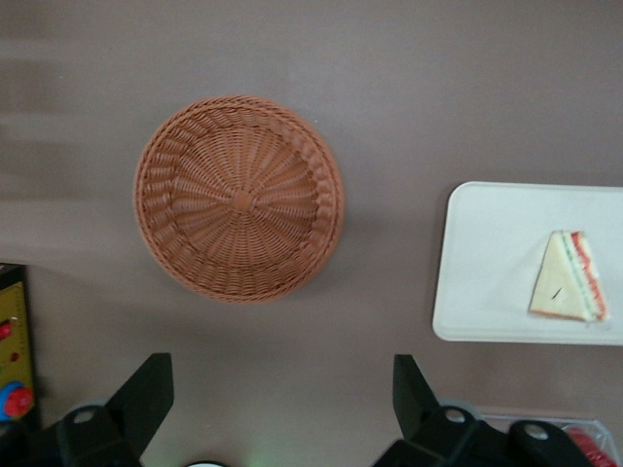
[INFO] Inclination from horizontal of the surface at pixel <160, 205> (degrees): 55
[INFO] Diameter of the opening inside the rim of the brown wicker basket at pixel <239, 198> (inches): 10.9
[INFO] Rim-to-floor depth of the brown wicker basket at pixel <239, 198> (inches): 1.8
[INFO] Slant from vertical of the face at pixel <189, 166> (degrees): 84
